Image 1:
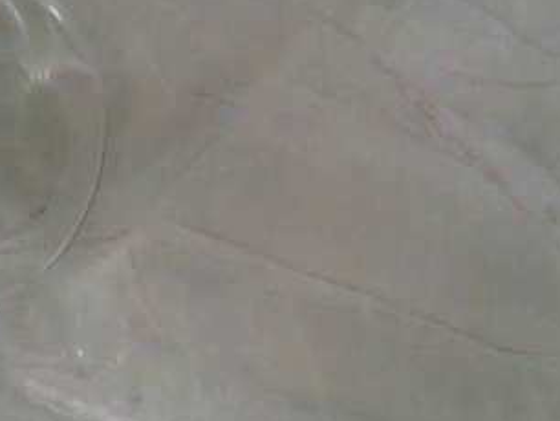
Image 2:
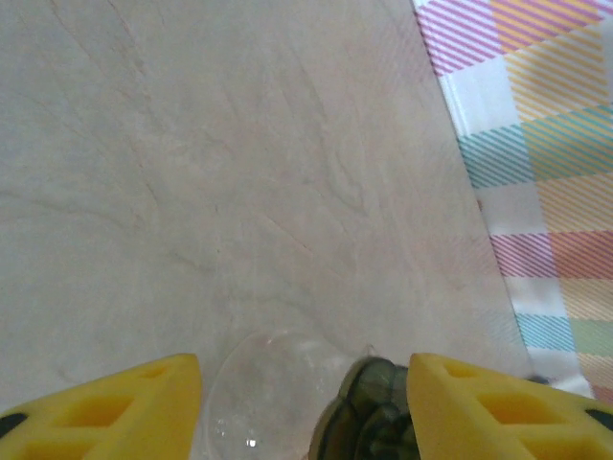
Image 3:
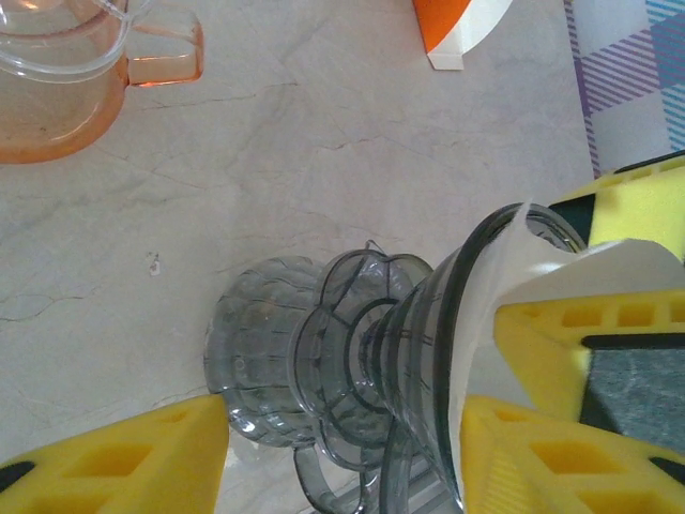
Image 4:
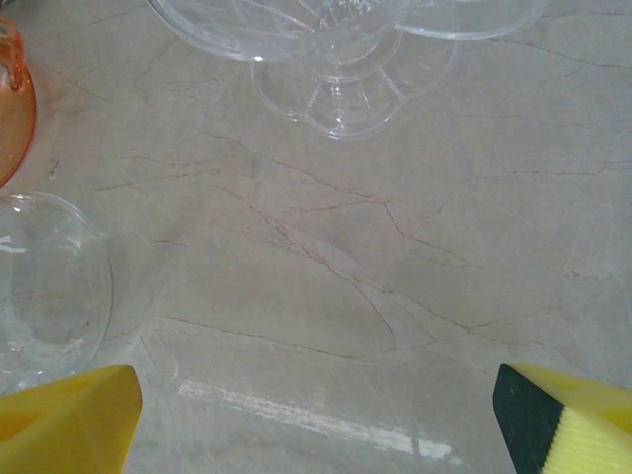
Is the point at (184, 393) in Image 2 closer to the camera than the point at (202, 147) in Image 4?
yes
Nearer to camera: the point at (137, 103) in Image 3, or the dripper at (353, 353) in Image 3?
the dripper at (353, 353) in Image 3
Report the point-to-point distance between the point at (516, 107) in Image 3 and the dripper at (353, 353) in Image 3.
~16.6 inches
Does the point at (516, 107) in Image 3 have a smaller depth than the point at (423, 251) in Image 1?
no
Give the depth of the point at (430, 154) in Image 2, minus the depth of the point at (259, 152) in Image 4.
10.7 inches
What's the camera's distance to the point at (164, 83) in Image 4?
~8.1 inches
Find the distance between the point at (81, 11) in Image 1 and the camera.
~8.9 inches
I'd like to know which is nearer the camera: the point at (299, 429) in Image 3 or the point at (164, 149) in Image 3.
the point at (299, 429) in Image 3
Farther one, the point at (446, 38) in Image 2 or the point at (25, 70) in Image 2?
the point at (446, 38) in Image 2
